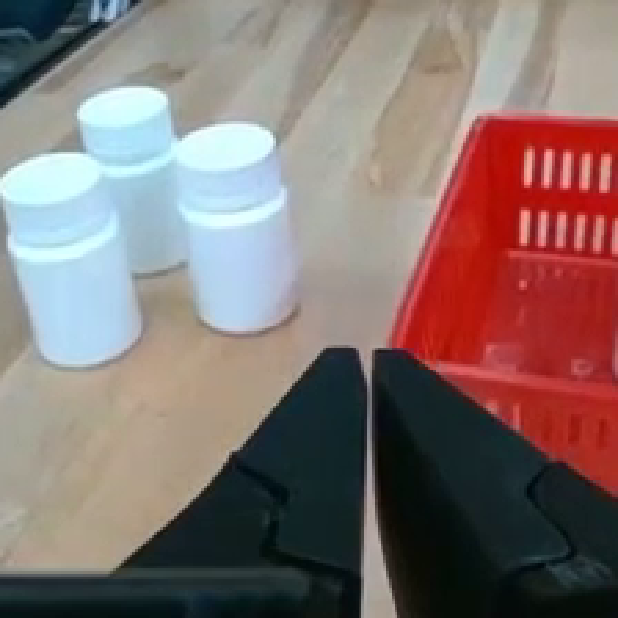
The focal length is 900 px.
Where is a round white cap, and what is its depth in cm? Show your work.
Location: (227, 155)
Opposite edges: (176, 175), (277, 159)
Size in the image = √((277 - 176)² + (175 - 159)²) = 102 px
True size ≈ 3.5 cm
Depth = focal length × true size / size in the image = 900 × 3.5 / 102 = 30.9 cm
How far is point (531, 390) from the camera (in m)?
0.221
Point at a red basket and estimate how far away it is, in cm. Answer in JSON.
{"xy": [514, 288], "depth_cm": 34.6}
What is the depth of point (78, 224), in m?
0.304
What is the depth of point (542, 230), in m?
0.356
